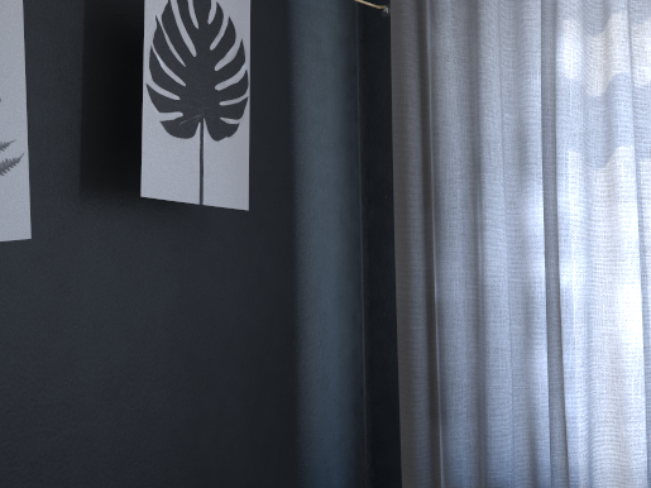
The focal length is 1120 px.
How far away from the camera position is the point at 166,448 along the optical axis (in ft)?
8.24

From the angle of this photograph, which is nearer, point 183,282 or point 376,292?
point 183,282

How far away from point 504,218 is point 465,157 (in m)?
0.20

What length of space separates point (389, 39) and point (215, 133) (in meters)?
1.01

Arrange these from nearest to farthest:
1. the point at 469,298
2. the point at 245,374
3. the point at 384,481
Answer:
the point at 245,374 < the point at 469,298 < the point at 384,481

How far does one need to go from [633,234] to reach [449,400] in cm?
68

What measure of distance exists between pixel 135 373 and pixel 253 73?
86cm

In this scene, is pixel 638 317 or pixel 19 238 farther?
pixel 638 317

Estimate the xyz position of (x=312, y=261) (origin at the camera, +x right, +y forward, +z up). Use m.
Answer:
(-0.03, 3.11, -0.05)

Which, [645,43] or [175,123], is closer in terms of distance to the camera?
[175,123]

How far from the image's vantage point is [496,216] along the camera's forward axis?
3.03 metres

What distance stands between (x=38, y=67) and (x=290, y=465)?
130 centimetres

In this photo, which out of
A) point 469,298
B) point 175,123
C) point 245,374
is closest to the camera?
point 175,123

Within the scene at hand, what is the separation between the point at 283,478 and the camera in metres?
2.95

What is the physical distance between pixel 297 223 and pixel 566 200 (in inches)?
28.5

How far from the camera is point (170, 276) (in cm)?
254

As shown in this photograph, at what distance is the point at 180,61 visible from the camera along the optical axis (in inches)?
94.6

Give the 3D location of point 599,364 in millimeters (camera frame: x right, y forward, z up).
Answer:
(699, 2842, -308)

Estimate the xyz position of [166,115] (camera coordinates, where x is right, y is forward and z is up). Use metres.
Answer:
(-0.33, 2.35, 0.27)

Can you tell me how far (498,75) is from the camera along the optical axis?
302cm

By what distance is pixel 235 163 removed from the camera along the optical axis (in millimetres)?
2583

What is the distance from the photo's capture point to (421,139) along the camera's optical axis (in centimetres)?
310

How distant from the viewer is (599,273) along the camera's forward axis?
9.34ft
